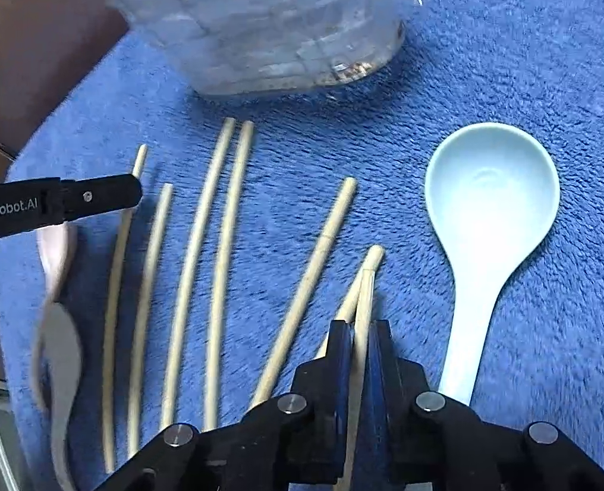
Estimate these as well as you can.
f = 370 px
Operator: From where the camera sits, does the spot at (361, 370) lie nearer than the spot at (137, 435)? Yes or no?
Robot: yes
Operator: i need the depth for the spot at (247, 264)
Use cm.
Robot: 16.5 cm
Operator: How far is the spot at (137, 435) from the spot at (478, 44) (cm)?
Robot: 27.3 cm
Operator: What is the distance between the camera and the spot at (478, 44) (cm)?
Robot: 15.7 cm
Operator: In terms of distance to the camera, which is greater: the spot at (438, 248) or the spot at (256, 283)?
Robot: the spot at (256, 283)
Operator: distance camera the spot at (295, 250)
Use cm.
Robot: 15.8 cm
